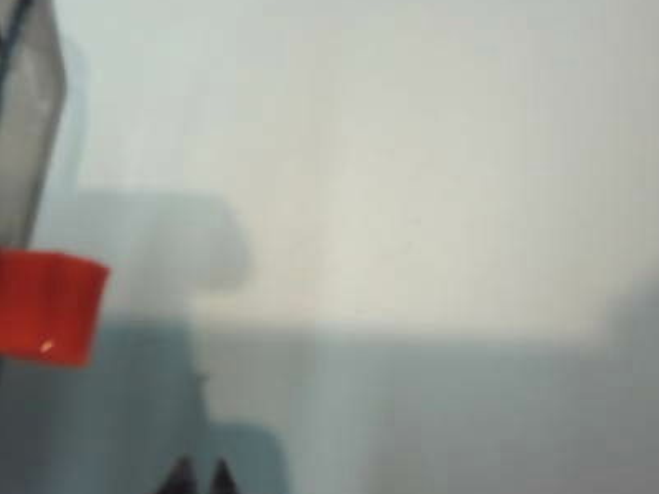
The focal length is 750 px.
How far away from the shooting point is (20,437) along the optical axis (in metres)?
0.174

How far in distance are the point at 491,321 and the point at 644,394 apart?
4.2 centimetres

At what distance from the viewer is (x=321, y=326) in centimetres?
19.8

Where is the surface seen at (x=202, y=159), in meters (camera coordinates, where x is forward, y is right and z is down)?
(0.213, -0.037, -0.025)

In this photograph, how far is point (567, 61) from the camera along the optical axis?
251mm

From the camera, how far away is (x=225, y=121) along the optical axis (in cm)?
21.9

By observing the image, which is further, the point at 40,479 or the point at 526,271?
the point at 526,271

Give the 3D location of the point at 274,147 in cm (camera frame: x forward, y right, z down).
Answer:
(21.9, -1.6, -2.9)

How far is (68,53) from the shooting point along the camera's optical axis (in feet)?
0.723

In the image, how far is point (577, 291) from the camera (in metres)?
0.215

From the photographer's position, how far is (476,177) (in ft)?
0.741

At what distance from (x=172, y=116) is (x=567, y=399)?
133mm

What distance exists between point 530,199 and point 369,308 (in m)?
0.062

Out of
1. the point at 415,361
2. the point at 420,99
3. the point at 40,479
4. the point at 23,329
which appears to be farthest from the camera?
the point at 420,99

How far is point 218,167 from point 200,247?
0.025 metres

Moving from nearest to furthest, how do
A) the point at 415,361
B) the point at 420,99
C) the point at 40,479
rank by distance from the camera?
the point at 40,479, the point at 415,361, the point at 420,99

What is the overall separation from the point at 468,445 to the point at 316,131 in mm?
96

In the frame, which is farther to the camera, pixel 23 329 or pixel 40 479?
pixel 40 479

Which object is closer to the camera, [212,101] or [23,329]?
[23,329]

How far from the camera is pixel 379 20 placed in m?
0.246

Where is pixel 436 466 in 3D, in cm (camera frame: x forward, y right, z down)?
(18.9, 2.6, 5.3)

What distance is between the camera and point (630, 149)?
23.9cm

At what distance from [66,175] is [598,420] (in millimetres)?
154
